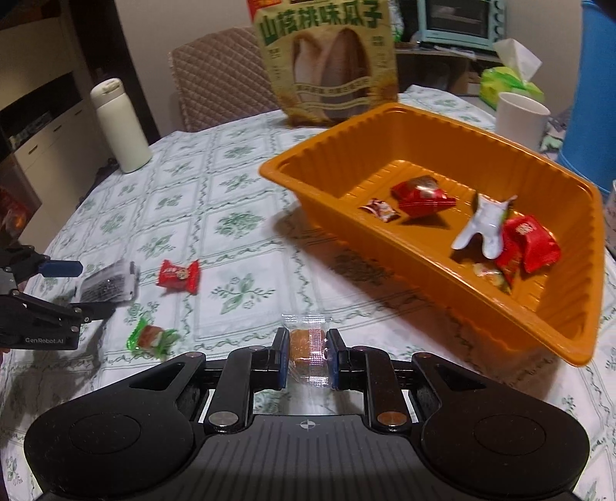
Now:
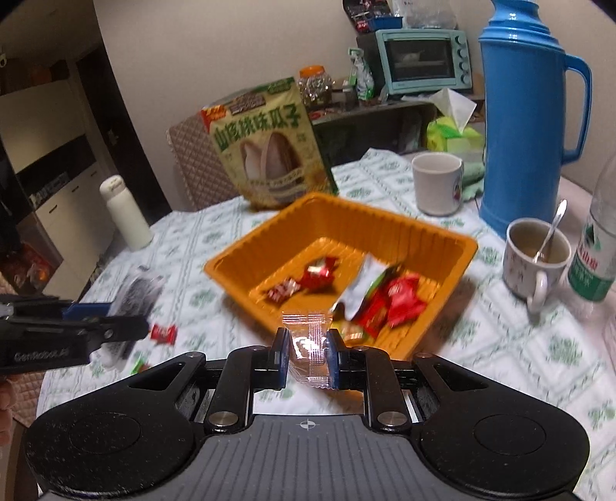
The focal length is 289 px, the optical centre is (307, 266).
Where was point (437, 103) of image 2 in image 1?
[499, 51]
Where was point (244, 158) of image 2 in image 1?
[296, 55]
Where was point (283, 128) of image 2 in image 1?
[357, 26]
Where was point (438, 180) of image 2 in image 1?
[526, 121]
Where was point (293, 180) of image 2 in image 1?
[355, 91]
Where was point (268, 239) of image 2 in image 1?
[345, 146]
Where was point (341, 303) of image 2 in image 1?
[478, 235]
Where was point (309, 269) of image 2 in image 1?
[416, 186]
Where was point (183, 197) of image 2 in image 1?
[178, 127]
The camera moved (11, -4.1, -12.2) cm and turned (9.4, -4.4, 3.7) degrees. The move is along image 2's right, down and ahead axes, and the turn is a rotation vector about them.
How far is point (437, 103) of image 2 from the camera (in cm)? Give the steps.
In image 1: (499, 51)
Lens distortion: too large to triangulate
Depth by eye ≈ 53.7 cm
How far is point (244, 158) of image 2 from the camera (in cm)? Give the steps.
In image 1: (296, 55)
Lens distortion: too large to triangulate
Depth by eye ≈ 49.8 cm
